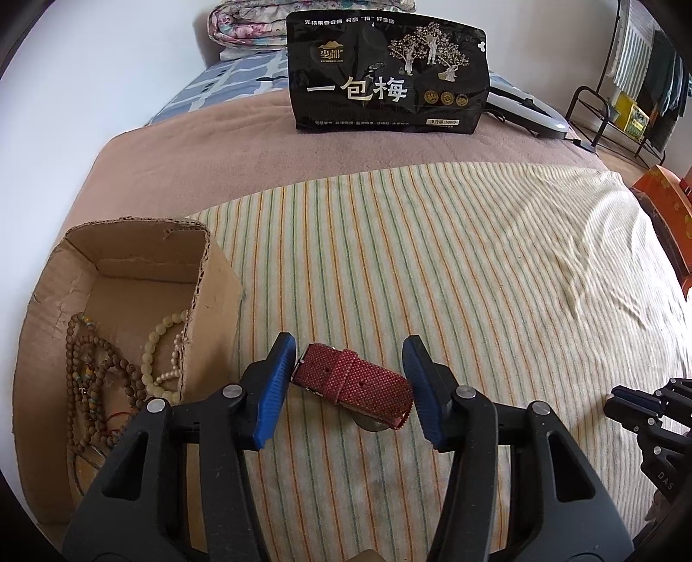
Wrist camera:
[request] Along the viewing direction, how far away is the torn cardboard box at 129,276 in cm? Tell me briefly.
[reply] Roughly 16.1 centimetres from the viewpoint.
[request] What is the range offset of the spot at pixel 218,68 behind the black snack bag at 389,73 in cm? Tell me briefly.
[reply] 39.5 centimetres behind.
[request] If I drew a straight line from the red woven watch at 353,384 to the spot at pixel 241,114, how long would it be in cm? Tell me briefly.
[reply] ~38.6 centimetres
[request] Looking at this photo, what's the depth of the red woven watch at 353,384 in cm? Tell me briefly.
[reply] Depth: 9.9 centimetres.
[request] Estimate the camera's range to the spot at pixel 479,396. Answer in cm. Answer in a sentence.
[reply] I'd estimate 7.2 centimetres.
